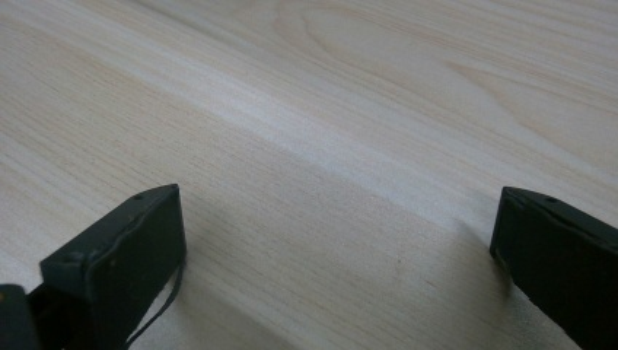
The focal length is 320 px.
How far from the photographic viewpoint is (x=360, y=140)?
11.7 centimetres

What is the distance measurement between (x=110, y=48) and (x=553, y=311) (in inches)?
6.96

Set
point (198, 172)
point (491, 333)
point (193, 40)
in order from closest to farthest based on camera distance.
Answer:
1. point (491, 333)
2. point (198, 172)
3. point (193, 40)

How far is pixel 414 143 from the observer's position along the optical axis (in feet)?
0.380

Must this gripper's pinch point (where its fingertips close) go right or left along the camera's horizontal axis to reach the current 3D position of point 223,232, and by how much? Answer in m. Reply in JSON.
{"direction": "left", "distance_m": 0.036}

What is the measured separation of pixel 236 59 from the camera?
0.135 m

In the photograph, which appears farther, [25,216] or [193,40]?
[193,40]

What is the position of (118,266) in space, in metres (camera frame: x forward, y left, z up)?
(0.060, 0.036, -0.017)

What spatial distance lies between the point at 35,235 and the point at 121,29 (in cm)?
9.6

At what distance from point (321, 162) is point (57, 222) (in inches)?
3.51

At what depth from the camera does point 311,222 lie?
0.337 ft

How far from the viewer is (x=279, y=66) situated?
0.133 metres

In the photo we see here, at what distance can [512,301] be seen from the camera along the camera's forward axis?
0.091 meters

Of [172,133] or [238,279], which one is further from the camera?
[172,133]

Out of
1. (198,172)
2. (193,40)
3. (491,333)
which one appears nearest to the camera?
(491,333)

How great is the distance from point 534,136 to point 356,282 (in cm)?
8.7

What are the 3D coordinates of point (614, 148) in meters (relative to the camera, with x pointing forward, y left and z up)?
(0.115, -0.112, 0.010)

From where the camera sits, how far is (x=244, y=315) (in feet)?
0.296

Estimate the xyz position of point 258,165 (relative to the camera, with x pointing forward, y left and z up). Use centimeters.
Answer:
(11.2, 1.8, 0.3)

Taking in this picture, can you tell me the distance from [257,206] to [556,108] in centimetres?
12.1

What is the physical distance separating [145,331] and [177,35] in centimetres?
12.0

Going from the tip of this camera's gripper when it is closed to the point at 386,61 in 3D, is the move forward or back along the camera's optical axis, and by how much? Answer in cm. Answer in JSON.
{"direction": "forward", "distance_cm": 2.2}

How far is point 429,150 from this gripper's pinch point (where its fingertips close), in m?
0.038

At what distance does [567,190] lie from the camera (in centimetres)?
10.7

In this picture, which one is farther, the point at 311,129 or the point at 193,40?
the point at 193,40

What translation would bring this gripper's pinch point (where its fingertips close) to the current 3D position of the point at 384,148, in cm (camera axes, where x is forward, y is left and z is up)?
(0.3, -1.9, 1.6)

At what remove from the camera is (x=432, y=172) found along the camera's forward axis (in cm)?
11.1
